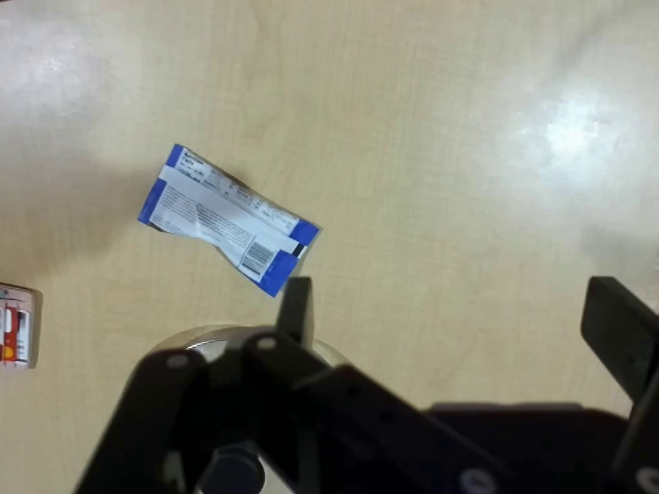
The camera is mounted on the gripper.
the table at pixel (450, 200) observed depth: 43.3 cm.
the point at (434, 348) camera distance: 46.7 cm.
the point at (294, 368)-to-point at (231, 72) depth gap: 31.0 cm.
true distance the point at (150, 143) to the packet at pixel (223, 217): 8.9 cm.
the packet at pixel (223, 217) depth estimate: 42.4 cm.
